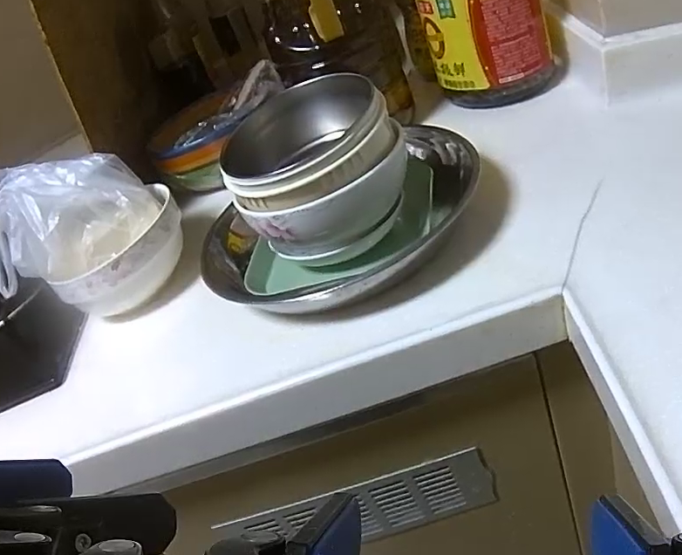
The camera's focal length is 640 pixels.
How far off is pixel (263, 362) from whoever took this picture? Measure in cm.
41.2 cm.

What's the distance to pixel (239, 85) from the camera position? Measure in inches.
27.3 in.

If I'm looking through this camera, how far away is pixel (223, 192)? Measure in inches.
25.6 in.

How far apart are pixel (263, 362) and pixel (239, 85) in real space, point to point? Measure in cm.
38.9 cm.

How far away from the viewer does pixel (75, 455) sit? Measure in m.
0.419 m.

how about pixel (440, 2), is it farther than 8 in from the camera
Yes.

